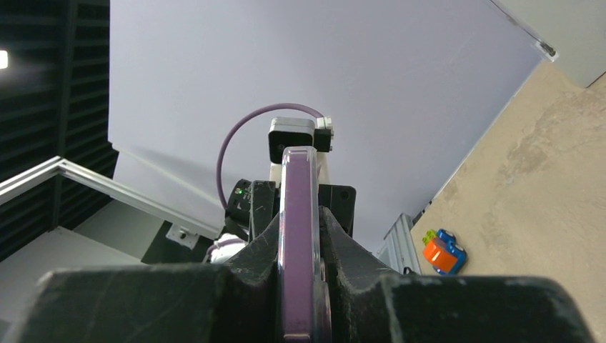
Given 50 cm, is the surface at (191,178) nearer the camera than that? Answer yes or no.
No
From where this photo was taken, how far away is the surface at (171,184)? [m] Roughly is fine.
1.05 m
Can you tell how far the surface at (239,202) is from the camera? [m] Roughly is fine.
0.37 m
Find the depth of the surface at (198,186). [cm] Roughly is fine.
102 cm
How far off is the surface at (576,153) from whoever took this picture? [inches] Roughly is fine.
16 in
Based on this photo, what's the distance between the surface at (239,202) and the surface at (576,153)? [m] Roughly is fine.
0.45 m
